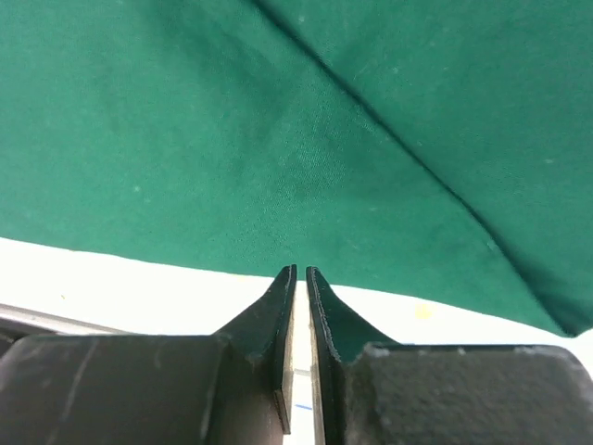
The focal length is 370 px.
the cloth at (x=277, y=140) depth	161 millimeters
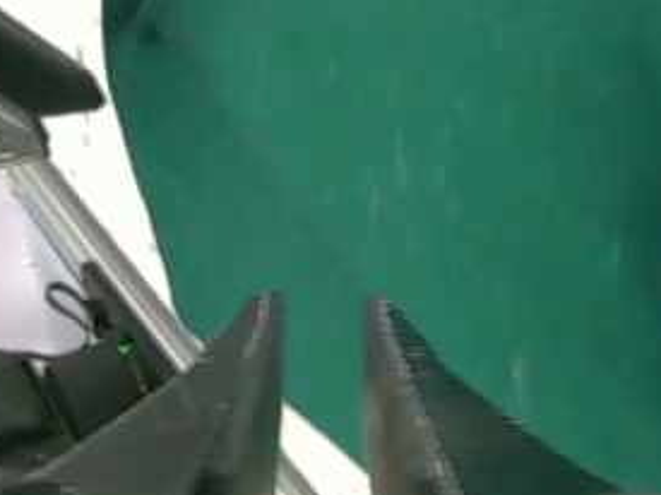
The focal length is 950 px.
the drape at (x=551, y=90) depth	173 millimeters
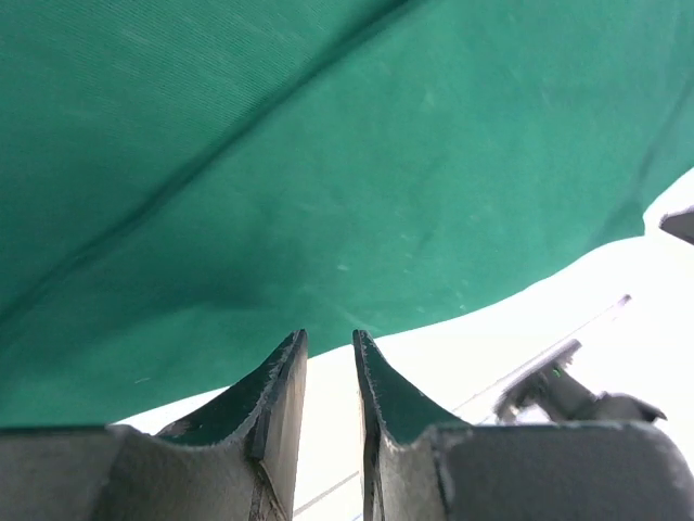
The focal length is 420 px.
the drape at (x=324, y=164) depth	173 millimeters
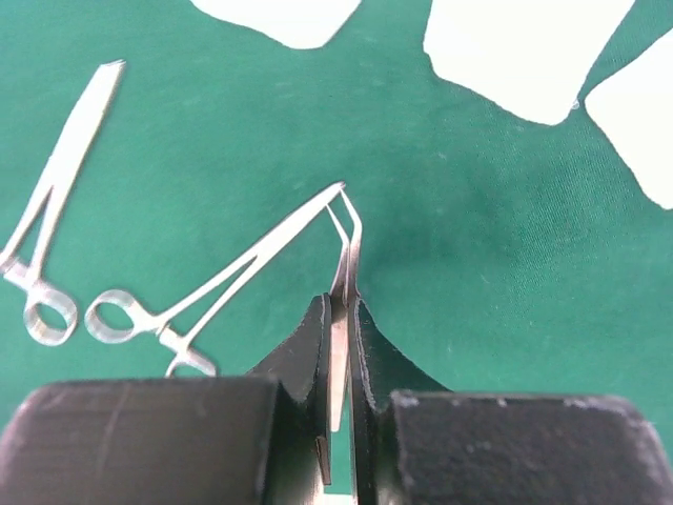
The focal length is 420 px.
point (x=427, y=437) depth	31 millimeters
